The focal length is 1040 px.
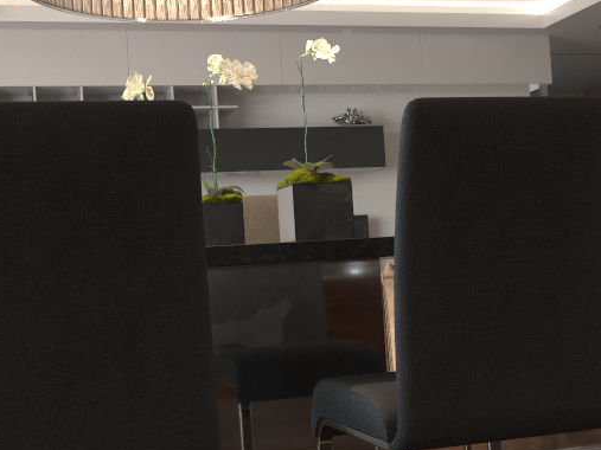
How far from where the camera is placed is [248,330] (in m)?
2.46

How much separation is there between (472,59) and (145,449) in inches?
280

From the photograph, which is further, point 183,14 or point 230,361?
point 183,14

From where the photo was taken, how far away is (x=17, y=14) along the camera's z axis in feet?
23.3

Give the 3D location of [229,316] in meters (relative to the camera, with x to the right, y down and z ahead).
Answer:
(-0.17, 0.22, 2.45)

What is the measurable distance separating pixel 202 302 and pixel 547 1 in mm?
7130

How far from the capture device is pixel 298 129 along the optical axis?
783 centimetres

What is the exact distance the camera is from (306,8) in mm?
7799

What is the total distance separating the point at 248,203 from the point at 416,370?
1.88 meters

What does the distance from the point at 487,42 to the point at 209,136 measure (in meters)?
2.41

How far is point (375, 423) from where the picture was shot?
1753 mm

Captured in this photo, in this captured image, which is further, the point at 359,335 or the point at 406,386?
the point at 359,335

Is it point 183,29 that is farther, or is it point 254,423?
point 183,29

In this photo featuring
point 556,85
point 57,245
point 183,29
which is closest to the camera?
point 57,245

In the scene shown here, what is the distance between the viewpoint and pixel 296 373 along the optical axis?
2.49m

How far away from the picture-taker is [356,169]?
811 cm

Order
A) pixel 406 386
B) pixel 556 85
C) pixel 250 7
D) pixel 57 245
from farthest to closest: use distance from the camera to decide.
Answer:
1. pixel 556 85
2. pixel 250 7
3. pixel 406 386
4. pixel 57 245

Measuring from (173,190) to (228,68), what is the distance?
85 centimetres

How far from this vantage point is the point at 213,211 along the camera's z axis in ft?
8.03

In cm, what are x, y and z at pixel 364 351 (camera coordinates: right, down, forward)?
(16, 31, 254)

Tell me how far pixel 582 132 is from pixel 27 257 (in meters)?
0.90

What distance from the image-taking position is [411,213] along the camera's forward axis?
165cm

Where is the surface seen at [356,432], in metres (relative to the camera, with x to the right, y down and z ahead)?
(0.10, 0.38, 1.88)
